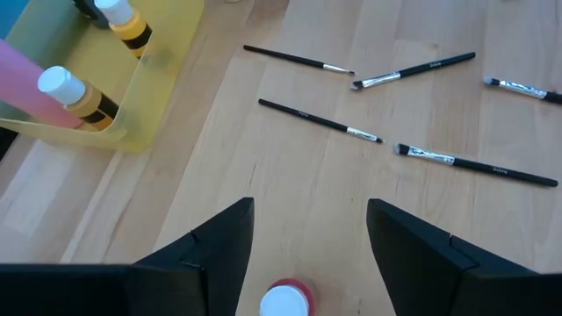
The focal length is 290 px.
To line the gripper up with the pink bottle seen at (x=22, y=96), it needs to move 275 mm to the left.
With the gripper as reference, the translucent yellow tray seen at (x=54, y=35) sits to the left.
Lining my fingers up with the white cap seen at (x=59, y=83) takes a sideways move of 202 mm to the left.
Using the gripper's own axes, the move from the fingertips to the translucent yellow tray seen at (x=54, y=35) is 316 mm to the left, 84 mm up and 309 mm forward.
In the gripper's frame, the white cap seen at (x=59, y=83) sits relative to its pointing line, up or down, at 35 mm up.
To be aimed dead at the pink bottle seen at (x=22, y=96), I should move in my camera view up.
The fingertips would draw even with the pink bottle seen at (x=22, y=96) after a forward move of 192 mm.
